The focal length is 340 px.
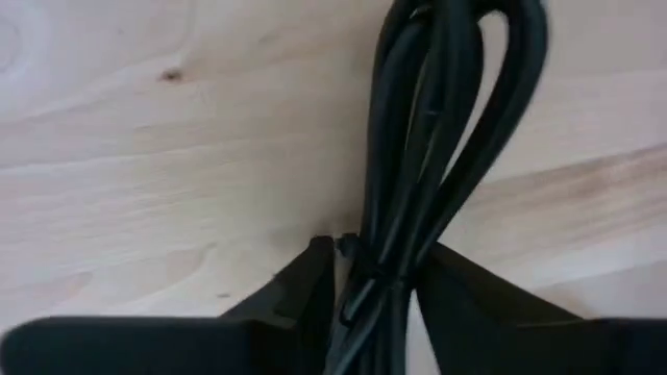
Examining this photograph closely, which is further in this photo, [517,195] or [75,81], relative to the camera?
[517,195]

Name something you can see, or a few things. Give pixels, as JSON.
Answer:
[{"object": "strands", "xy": [380, 240]}]

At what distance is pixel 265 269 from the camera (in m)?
0.100

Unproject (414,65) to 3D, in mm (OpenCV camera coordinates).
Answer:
(18, -29, 77)

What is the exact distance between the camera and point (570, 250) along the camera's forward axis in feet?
0.362

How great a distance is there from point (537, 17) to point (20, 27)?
11.1 cm

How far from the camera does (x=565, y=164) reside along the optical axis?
0.319ft

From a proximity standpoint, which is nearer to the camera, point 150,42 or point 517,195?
point 150,42

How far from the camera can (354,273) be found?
8.9 cm

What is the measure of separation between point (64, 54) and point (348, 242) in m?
0.079

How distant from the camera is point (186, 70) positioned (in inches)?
3.02

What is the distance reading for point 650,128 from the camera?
95 mm

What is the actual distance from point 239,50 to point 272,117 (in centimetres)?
1.7

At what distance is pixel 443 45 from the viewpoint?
0.074m

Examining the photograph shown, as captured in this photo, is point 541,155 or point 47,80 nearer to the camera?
point 47,80

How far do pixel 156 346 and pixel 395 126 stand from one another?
6.4 cm

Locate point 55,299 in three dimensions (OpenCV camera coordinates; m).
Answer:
(-0.080, 0.031, 0.095)

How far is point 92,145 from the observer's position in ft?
0.264
